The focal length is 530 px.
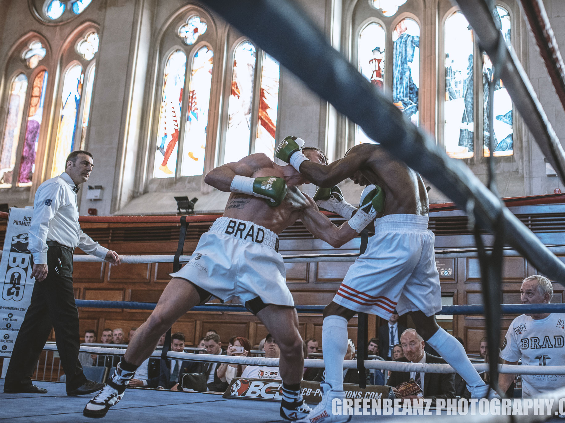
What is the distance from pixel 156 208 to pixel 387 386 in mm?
6969

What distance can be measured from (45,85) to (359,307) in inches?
408

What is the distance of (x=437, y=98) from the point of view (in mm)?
7972

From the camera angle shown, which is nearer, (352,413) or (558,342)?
(352,413)

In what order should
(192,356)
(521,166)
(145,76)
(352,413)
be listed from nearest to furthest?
(352,413) < (192,356) < (521,166) < (145,76)

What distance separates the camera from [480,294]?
673 centimetres

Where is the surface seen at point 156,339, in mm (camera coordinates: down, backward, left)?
(494, -2031, 485)

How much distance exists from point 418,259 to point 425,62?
6.76 meters

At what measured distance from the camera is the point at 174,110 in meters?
9.75

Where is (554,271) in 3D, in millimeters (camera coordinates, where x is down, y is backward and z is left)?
(133, -1154, -603)

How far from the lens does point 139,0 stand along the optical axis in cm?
977

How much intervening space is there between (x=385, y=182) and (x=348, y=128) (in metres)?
6.37

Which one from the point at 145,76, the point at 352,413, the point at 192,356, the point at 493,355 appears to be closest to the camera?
the point at 493,355

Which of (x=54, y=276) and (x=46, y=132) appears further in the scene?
(x=46, y=132)

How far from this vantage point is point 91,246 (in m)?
3.11

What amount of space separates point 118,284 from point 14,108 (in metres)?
4.97

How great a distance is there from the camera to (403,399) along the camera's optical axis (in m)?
2.56

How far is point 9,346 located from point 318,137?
5870mm

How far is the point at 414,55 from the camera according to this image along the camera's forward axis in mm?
8360

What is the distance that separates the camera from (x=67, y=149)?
10151mm

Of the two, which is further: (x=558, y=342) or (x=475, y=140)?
(x=475, y=140)

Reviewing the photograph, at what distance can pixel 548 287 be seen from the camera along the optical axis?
120 inches

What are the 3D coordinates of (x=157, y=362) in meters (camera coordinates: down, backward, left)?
(1.42, -4.94, 1.17)
